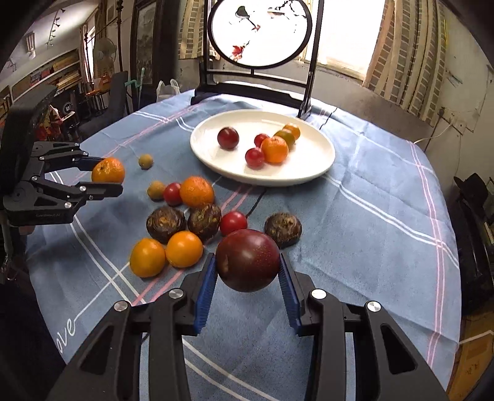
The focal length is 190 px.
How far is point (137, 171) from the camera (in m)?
0.282
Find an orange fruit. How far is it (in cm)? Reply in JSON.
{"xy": [184, 248], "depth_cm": 17.0}
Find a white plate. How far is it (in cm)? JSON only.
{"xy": [311, 158], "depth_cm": 31.9}
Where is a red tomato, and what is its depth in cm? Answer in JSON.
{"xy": [232, 221], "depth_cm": 20.0}
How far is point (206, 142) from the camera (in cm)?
32.6
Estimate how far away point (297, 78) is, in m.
0.946
